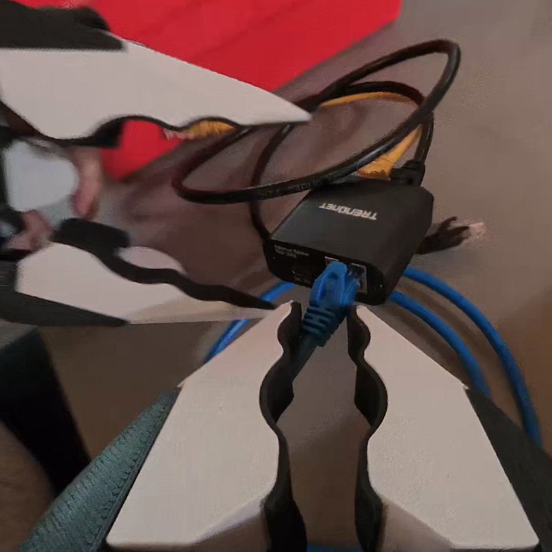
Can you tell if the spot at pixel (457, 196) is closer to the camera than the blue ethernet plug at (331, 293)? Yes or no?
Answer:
No
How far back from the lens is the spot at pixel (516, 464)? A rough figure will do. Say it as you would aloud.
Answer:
Seven centimetres
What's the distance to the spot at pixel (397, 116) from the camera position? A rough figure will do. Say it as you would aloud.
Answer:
Thirty-one centimetres
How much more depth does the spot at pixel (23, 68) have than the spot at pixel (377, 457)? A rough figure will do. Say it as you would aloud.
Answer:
Eight centimetres
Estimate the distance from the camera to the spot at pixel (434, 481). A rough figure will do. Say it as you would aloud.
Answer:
Seven centimetres
